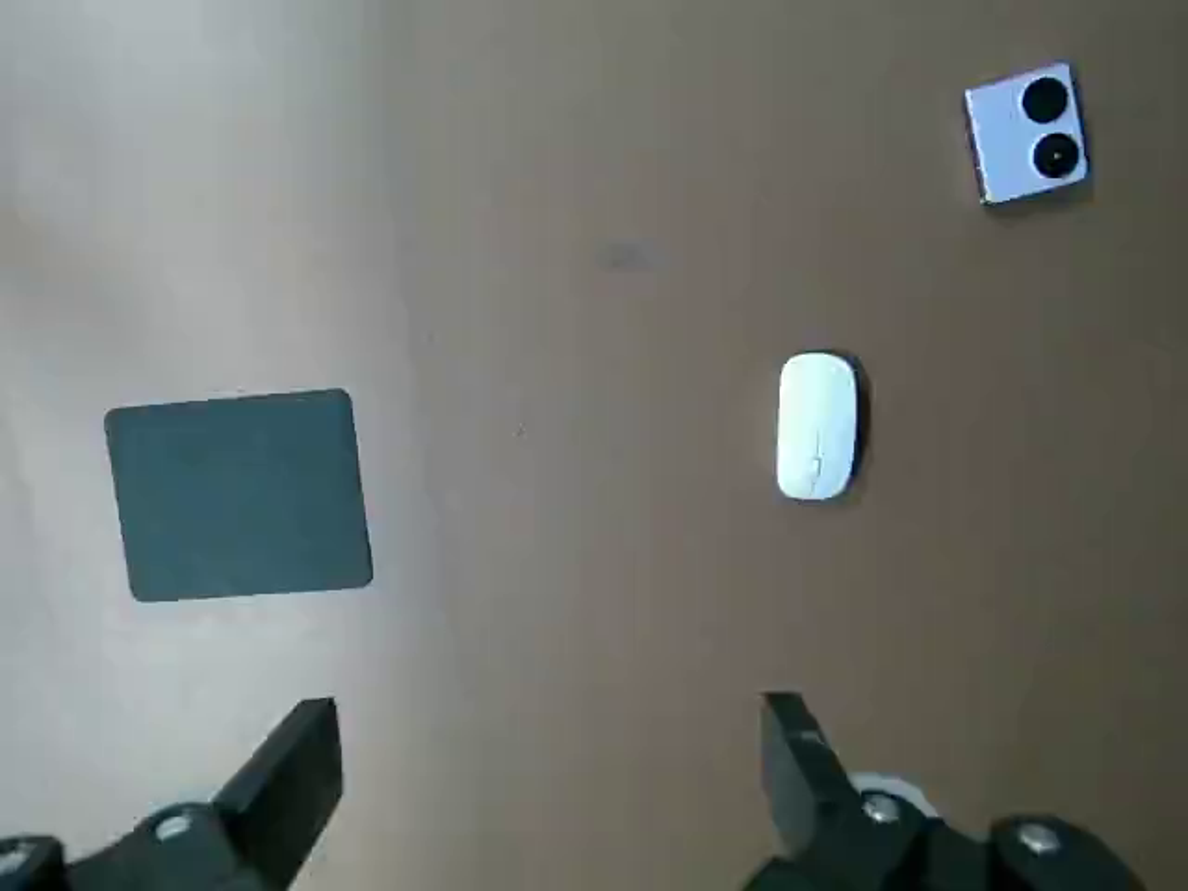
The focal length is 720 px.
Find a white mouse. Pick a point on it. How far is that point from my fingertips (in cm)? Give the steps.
Where the fingertips would meet: at (557, 700), depth ~ 15.6 cm
White mouse: at (819, 381), depth ~ 53.9 cm
Ahead = object depth - fingertip depth = 53.9 - 15.6 = 38.3 cm
Right of the fingertips ~ 17.6 cm
Down from the fingertips ~ -10.5 cm
Distance = sqrt(ahead**2 + right**2 + down**2) = sqrt(38.3**2 + 17.6**2 + (-10.5)**2) = 43.4 cm
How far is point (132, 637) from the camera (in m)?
0.60
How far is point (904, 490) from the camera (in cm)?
56.4
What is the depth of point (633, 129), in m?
0.54
